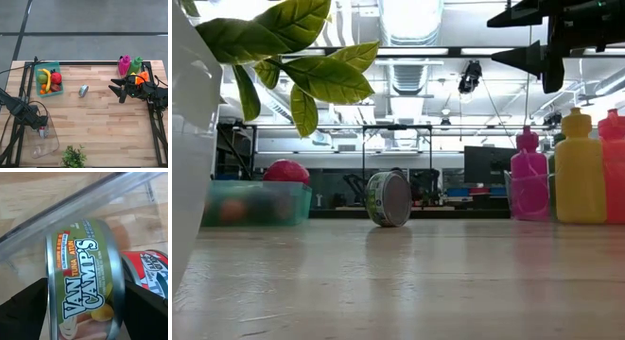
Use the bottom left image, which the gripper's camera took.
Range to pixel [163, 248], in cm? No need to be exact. About 19 cm
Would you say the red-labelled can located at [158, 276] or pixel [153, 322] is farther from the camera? The red-labelled can located at [158, 276]
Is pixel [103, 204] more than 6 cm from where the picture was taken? Yes
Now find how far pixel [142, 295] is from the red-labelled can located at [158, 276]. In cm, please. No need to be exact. About 3 cm
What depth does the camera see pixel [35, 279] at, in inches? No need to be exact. About 7 in
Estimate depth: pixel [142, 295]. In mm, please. About 82 mm
